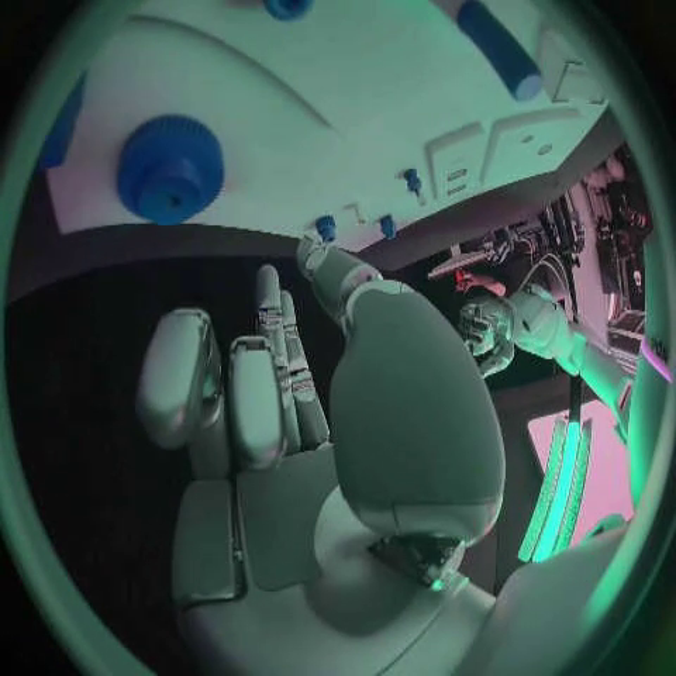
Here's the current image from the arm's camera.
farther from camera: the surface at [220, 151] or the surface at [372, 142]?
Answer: the surface at [372, 142]
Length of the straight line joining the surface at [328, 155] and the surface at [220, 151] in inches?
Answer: 2.9 inches
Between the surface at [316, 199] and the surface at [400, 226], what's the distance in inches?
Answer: 7.2 inches
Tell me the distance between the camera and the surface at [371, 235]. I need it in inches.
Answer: 11.6 inches
